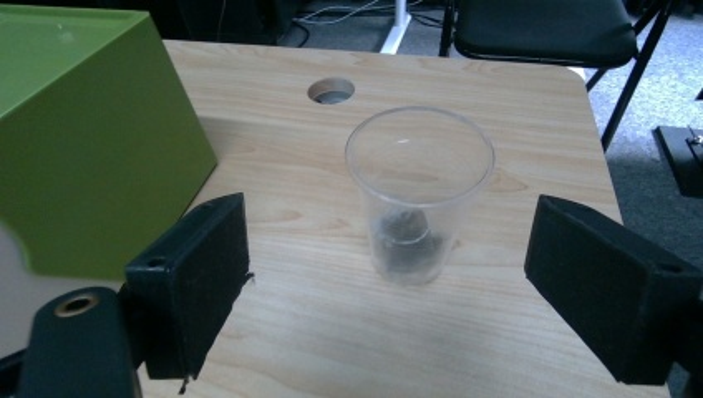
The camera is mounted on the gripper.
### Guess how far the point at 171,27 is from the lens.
139.4 centimeters

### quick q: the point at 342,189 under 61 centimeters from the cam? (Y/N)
Y

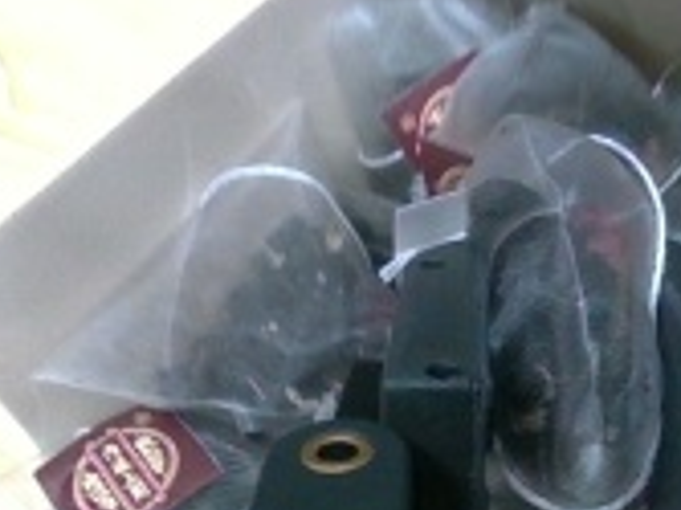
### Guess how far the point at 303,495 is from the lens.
6.7 centimeters

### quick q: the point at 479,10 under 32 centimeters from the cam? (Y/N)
Y

